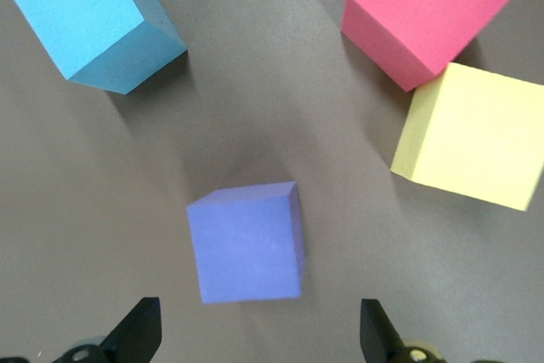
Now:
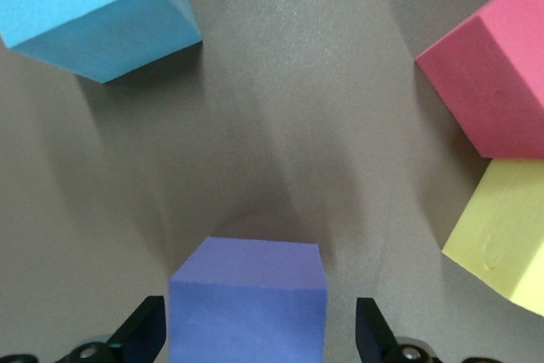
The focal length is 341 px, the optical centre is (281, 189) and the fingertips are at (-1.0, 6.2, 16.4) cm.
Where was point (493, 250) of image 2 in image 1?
[409, 154]
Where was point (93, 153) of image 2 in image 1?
[127, 144]
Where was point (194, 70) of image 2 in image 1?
[186, 72]
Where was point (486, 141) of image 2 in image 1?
[401, 79]
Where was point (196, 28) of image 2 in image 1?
[181, 42]
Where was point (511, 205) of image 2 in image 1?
[419, 119]
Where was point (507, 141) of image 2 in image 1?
[407, 75]
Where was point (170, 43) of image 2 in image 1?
[165, 57]
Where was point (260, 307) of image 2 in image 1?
[247, 215]
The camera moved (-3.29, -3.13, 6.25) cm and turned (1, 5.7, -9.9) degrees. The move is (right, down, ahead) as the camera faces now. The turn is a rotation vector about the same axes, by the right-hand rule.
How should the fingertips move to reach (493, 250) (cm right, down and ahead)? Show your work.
Match in image 1: (409, 154)
Lens distortion: small
Without the rotation = (409, 154) rotated by (-1, -5.7, 9.9) degrees = (375, 180)
Shift in x = 375 − 493 = -118 px
Pixels from centre = 375 − 281 = 94 px
Depth = (focal length × move right − pixels from centre × move ahead) / shift = (341 × (-3.29) − 94 × 6.25) / (-118) = (-1121.89 − 587.5) / (-118) = -1709.39 / (-118) = 14.5 cm
Right of the camera = (x − centre x) × depth / focal length = (493 − 281) × 14.5 / 341 = 9.0 cm
Down from the camera = (y − centre y) × depth / focal length = (250 − 189) × 14.5 / 341 = 2.6 cm
Offset = (right, down, depth) − fingertips = (9.0, 2.6, 14.5) − (-1.0, 6.2, 16.4) = (10.0, -3.6, -1.9) cm
Between the fingers? no
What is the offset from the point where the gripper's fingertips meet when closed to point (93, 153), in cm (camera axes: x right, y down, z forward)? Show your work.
Match in image 1: (127, 144)
Lens distortion: small
Without the rotation = (127, 144) rotated by (-1, -5.7, 9.9) degrees = (95, 118)
Shift in y = 118 − 153 = -35 px
Pixels from centre = 118 − 189 = -71 px
Depth = (focal length × move down − pixels from centre × move ahead) / shift = (341 × (-3.13) − (-71) × 6.25) / (-35) = (-1067.33 − (-443.75)) / (-35) = -623.58 / (-35) = 17.8 cm
Right of the camera = (x − centre x) × depth / focal length = (93 − 281) × 17.8 / 341 = -9.8 cm
Down from the camera = (y − centre y) × depth / focal length = (153 − 189) × 17.8 / 341 = -1.9 cm
Offset = (right, down, depth) − fingertips = (-9.8, -1.9, 17.8) − (-1.0, 6.2, 16.4) = (-8.8, -8.1, 1.4) cm
Between the fingers? no
